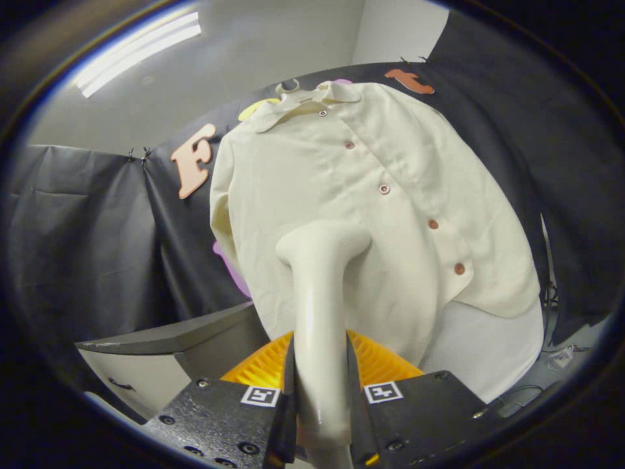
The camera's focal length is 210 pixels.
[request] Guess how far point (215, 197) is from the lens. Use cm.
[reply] 31.1
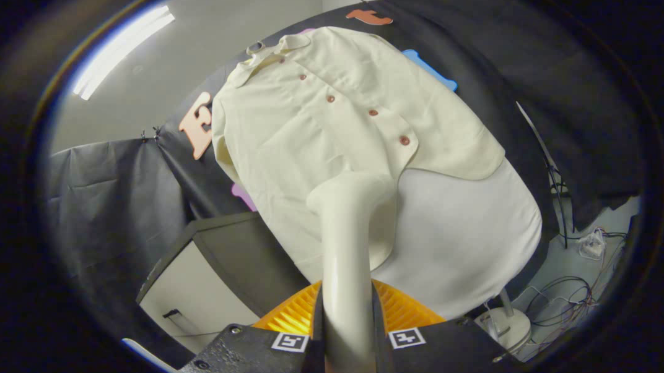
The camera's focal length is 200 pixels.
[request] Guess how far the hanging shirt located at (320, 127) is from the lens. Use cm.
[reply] 32.2
